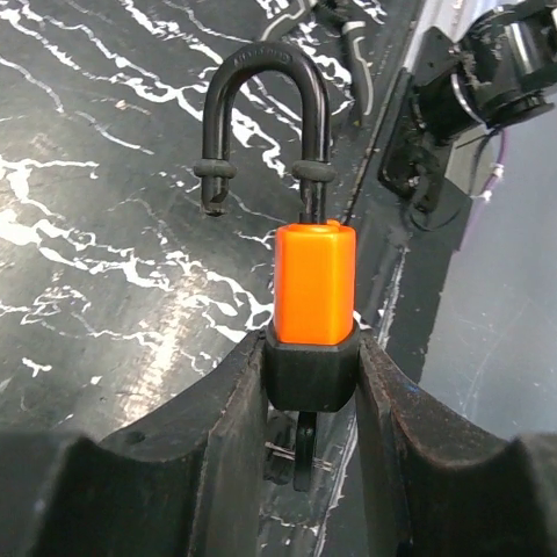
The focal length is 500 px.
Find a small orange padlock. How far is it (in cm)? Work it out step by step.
Pixel: (313, 282)
Endpoints: (315, 224), (315, 345)
Span in pixels = 345 - 224 = 121 px
Real span ≈ 2.7 cm
Distance = focal length · real span / span in pixels = 500 · 2.7 / 121 = 11.2 cm
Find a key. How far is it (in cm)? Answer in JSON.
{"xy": [305, 448], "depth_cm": 12.5}
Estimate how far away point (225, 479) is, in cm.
7.0
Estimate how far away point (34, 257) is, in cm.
30.5
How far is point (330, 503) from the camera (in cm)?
38.6
